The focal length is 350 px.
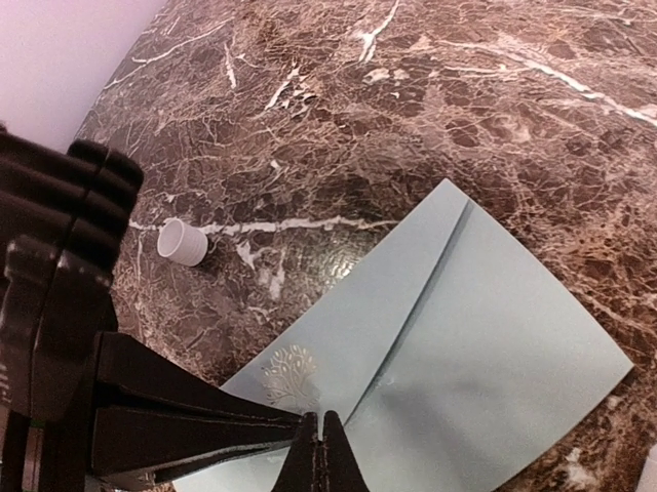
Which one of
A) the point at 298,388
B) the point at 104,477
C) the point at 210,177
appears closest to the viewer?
the point at 104,477

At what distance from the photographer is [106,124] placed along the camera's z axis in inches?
14.91

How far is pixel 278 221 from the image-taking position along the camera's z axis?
0.619 feet

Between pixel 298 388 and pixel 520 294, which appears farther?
pixel 298 388

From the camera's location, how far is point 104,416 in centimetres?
7.9

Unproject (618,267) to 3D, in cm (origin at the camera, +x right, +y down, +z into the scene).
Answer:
(11.9, 0.8, 10.5)

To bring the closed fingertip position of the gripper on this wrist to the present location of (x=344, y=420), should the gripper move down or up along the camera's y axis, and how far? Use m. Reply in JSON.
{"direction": "down", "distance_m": 0.021}

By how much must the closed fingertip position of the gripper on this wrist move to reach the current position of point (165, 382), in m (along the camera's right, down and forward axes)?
(-0.049, -0.009, 0.006)

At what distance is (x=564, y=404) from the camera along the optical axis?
0.100m

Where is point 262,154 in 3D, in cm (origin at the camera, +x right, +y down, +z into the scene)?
(-3.6, -5.8, 21.3)

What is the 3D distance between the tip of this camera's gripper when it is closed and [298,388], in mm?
58

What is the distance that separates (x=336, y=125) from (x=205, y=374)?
0.158 m

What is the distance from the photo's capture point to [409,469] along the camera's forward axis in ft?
0.386

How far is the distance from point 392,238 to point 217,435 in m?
0.107

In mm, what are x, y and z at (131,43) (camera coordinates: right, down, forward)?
(-334, -363, 495)

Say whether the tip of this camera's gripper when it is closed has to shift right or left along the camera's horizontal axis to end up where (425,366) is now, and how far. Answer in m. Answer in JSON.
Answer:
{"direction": "right", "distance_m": 0.036}

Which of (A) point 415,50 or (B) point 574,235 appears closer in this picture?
(B) point 574,235

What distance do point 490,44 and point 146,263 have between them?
0.268 meters

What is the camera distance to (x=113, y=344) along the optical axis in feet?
0.313

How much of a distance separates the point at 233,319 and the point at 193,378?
7.5 cm

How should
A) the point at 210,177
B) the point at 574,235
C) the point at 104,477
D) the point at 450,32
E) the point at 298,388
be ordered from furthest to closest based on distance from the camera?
1. the point at 210,177
2. the point at 450,32
3. the point at 298,388
4. the point at 574,235
5. the point at 104,477

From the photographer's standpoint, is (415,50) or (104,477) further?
(415,50)

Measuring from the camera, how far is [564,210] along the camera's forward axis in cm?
12.3

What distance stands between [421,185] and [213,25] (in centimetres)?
32.9

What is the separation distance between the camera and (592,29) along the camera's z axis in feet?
0.443

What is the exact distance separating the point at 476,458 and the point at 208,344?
0.476 ft

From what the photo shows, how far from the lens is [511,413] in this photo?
0.310 feet
